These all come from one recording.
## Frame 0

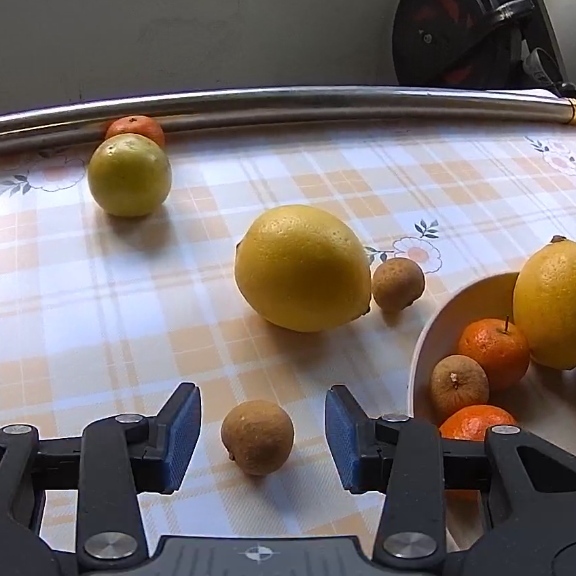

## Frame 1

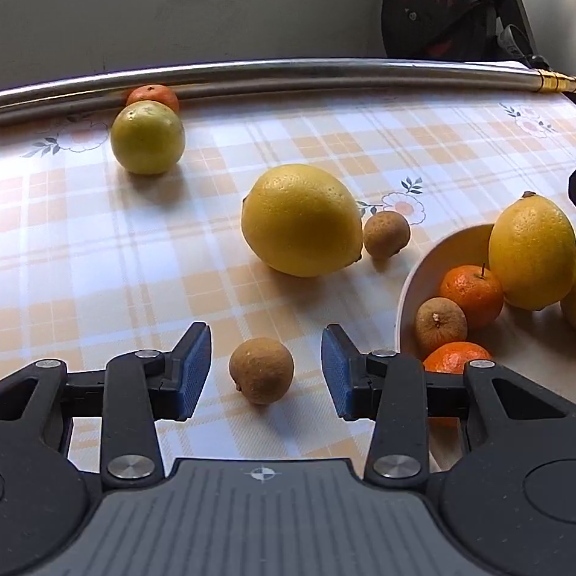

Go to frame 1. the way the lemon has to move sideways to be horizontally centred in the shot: left.
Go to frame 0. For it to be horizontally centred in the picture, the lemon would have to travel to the left.
